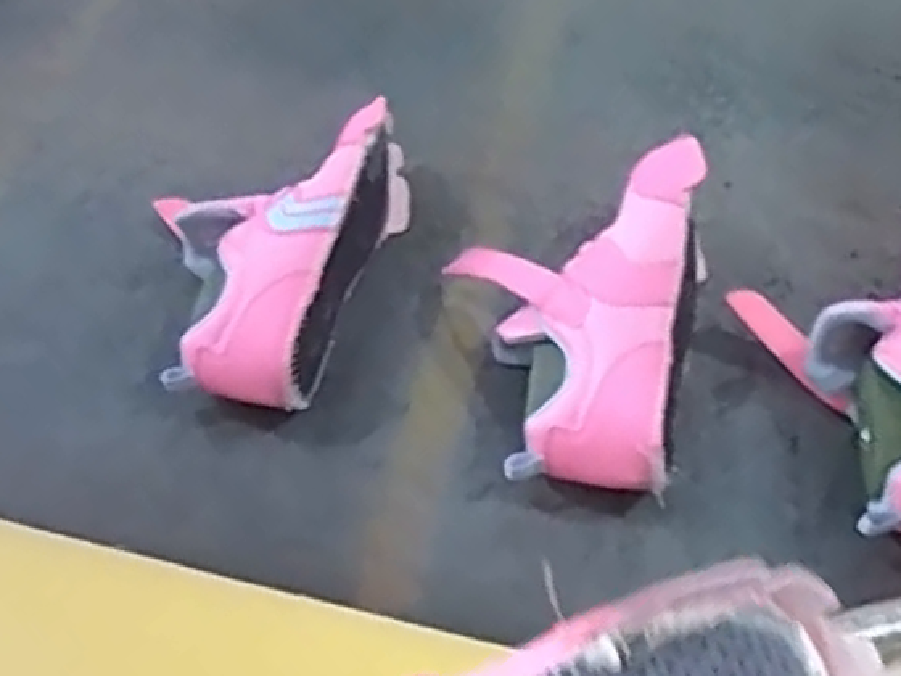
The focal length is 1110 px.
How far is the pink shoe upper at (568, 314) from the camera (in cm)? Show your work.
Endpoints: (661, 144), (659, 494)
Actual span ≈ 20.4 cm
Span in pixels = sqrt((661 - 659)^2 + (494 - 144)^2) = 350 px
Distance from the camera = focal length * actual span / span in pixels = 1110 * 20.4 / 350 = 64.7 cm
